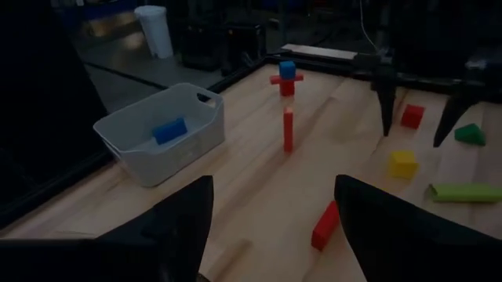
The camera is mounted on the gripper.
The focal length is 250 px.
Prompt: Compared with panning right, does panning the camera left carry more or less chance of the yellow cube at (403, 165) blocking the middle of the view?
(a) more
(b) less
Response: b

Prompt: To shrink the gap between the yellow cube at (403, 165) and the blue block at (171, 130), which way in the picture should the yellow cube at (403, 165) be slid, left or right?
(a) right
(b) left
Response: b

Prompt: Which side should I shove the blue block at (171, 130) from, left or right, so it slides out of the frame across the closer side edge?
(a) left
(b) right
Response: b

